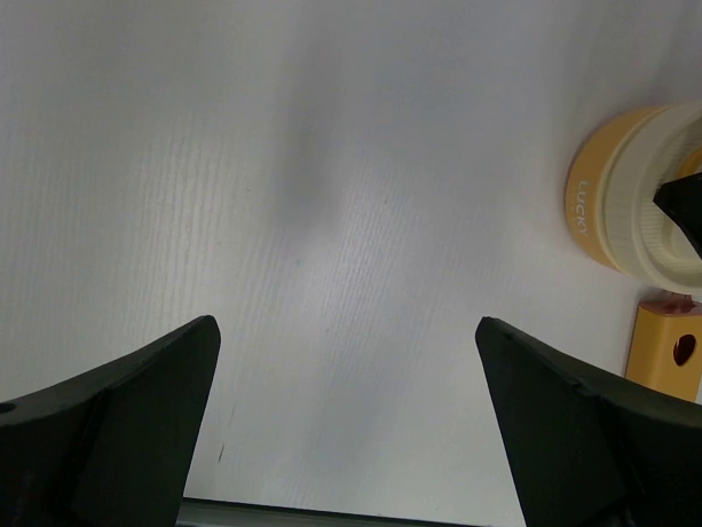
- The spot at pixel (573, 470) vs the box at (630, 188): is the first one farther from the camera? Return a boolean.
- false
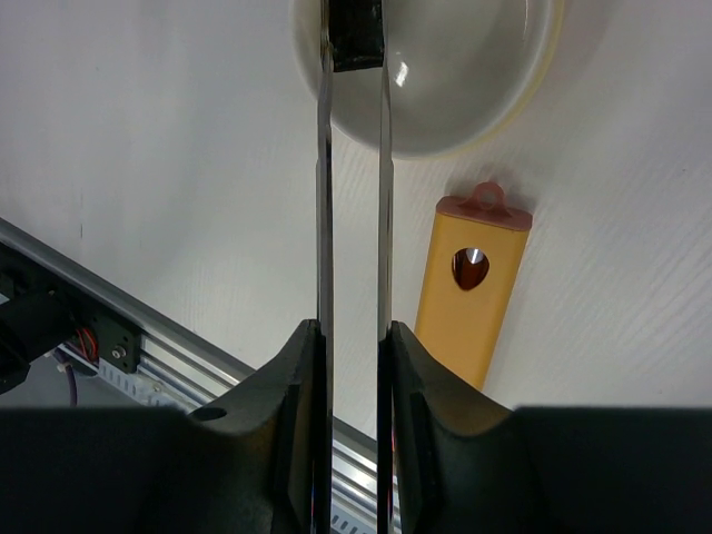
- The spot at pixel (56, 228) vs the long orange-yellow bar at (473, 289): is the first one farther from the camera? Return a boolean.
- true
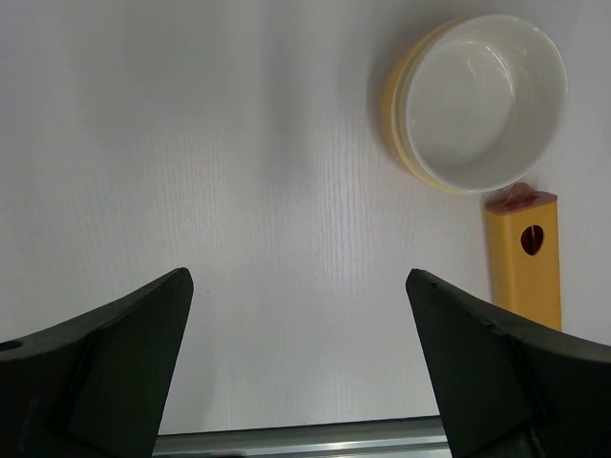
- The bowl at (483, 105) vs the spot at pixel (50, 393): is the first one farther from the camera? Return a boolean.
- true
